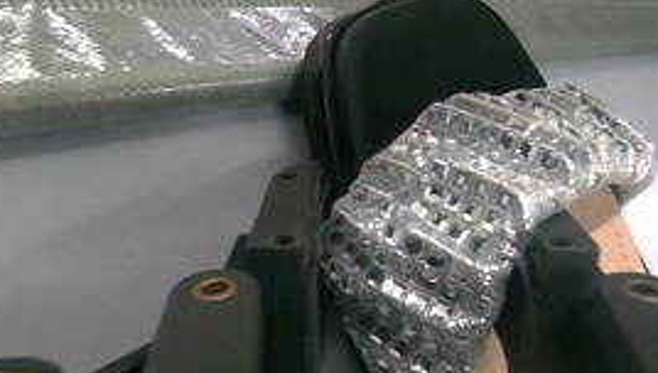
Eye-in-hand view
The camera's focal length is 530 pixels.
(1) Estimate the distance from the camera to pixel 423,307. Report lengths in inches.
Solution: Around 3.2 inches
(2) Is the rack seen at 67,33 more distant from the camera than 2 inches? Reply YES or NO.
Solution: YES
(3) Looking at this photo, what's the depth of pixel 60,320 in inches?
Solution: Around 3.4 inches
(4) Looking at this photo, is pixel 585,20 or pixel 205,106 farther from where the picture was taken?
Solution: Pixel 585,20
(5) How far off is pixel 261,119 from whoever took this picture in inches?
Solution: Around 4.9 inches
(6) how far apart the rack seen at 67,33 and pixel 104,177
Report lengths in inches.
Solution: Around 1.2 inches
